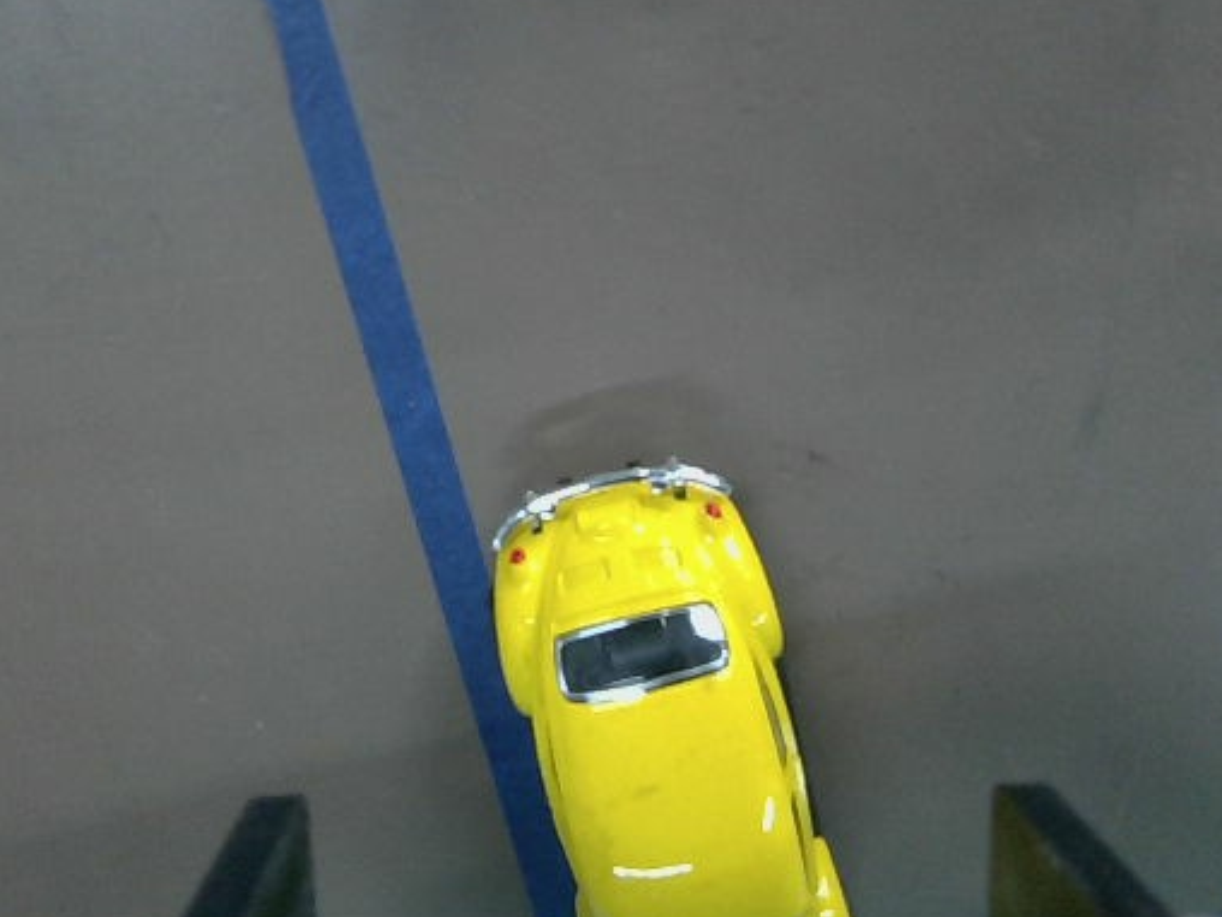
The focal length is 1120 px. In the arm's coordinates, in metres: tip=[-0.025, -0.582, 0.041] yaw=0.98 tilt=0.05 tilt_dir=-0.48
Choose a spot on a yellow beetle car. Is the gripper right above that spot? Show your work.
Yellow beetle car: pixel (662, 761)
Spot straight below the gripper: (641, 805)
Offset right in the image: about 0.003 m
Offset up in the image: about 0.006 m
Image right, in the arm's axes = (cos(yaw), sin(yaw)) = (cos(0.98), sin(0.98)) = (0.557, 0.830)
Image up, in the arm's axes = (-sin(yaw), cos(yaw)) = (-0.830, 0.557)
Move = offset right * image right + offset up * image up = 0.003 * (0.557, 0.830) + 0.006 * (-0.830, 0.557) = (-0.003, 0.006) m
Goal = tip + move = (-0.025, -0.582) + (-0.003, 0.006) = (-0.028, -0.576) m
Length of the move = sqrt((-0.003)^2 + 0.006^2) = 0.007 m
Lined up (within 0.02 m)? 0.007 < 0.02, so yes
